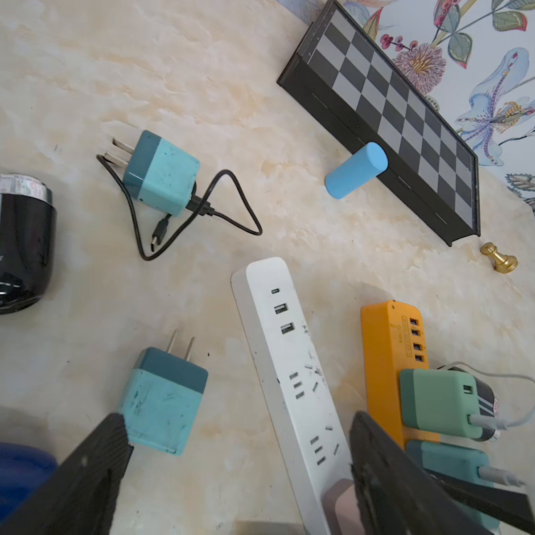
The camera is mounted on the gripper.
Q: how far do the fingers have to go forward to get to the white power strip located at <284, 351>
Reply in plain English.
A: The axial distance from the jaws to the white power strip located at <284, 351> is 4.0 in.
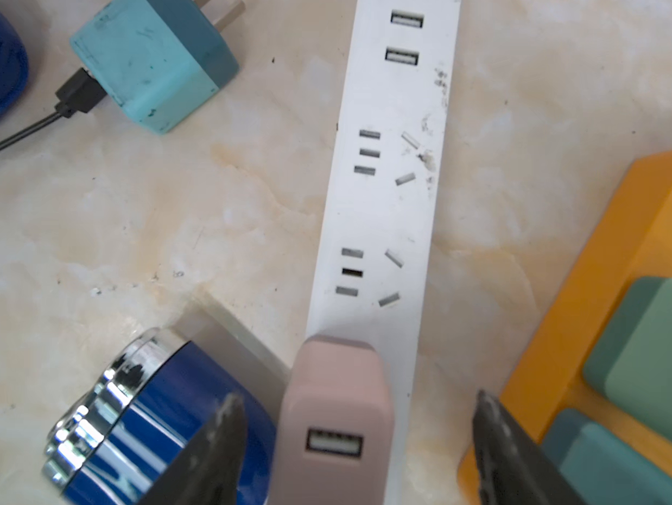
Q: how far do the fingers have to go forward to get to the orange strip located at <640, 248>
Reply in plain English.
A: The axial distance from the jaws to the orange strip located at <640, 248> is 1.9 in.
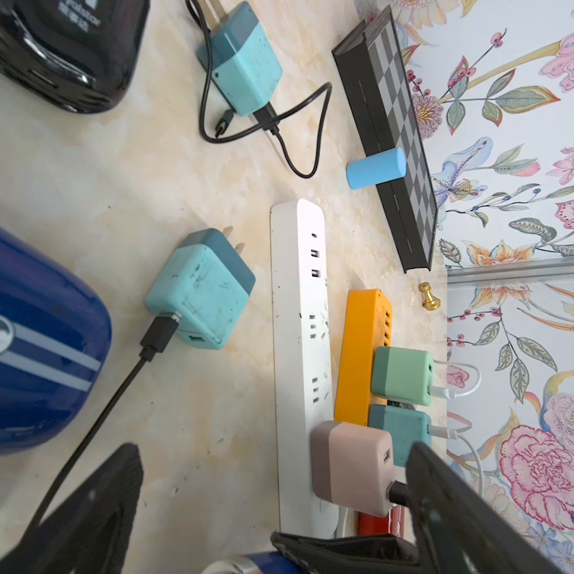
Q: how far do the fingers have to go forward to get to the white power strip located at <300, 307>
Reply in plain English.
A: The axial distance from the jaws to the white power strip located at <300, 307> is 5.0 in.
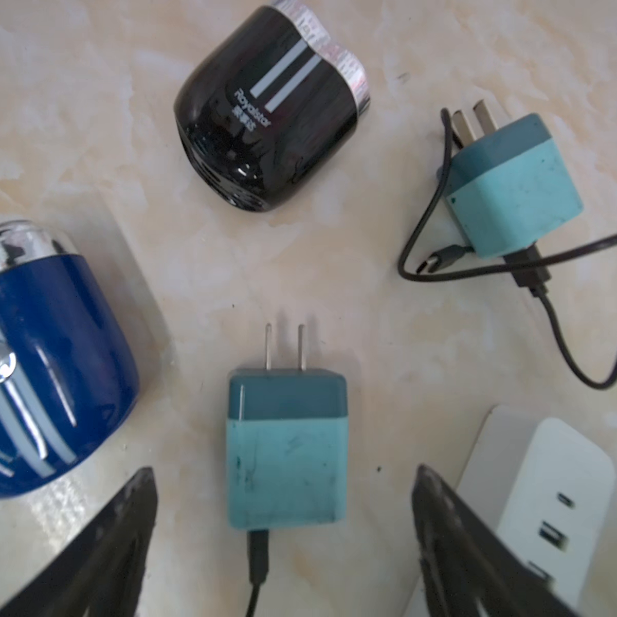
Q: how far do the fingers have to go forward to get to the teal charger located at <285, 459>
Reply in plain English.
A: The axial distance from the jaws to the teal charger located at <285, 459> is 0.6 in.
